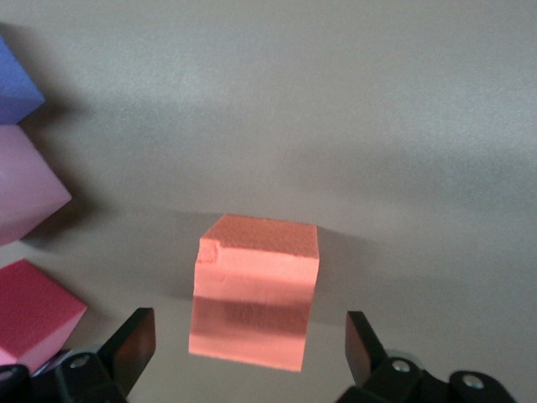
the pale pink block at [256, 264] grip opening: 6cm.
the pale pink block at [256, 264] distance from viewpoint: 15cm.
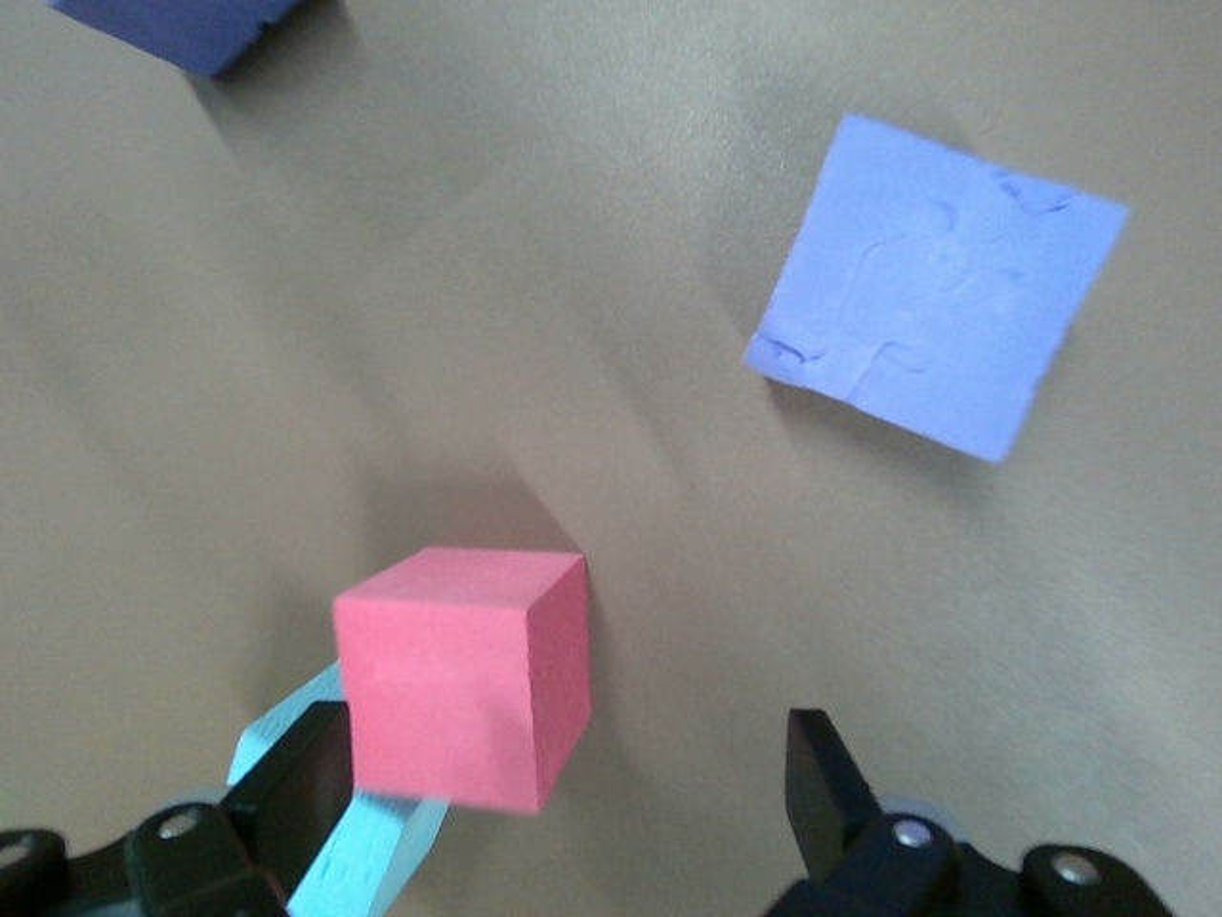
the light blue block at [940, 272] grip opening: 6cm.
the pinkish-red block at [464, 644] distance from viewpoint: 20cm.
